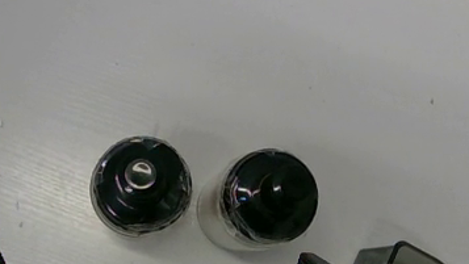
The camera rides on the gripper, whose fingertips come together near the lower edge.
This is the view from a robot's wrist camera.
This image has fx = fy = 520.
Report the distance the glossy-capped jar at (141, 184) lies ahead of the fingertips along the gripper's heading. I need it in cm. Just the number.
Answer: 10.2
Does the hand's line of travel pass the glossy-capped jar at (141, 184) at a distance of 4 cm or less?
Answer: nope
